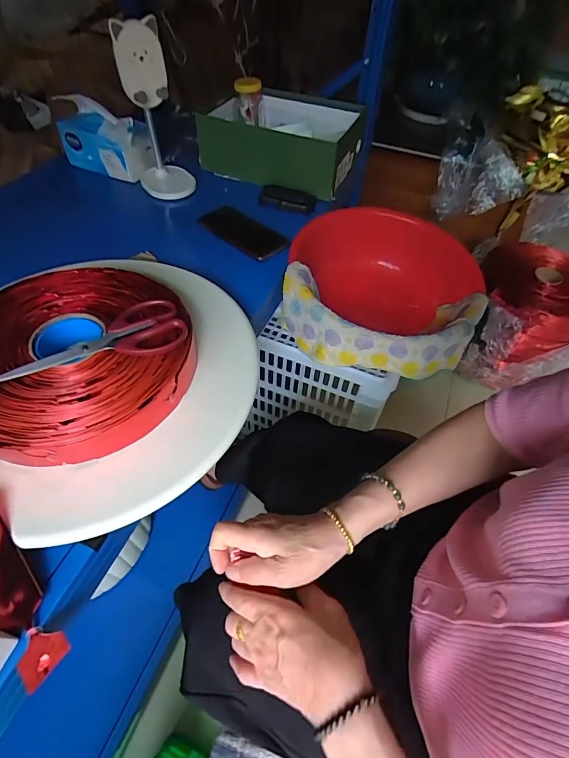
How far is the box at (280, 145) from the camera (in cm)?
82.0
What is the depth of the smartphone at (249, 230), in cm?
68.2
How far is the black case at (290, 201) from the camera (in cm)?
73.5
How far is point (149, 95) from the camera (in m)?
0.638
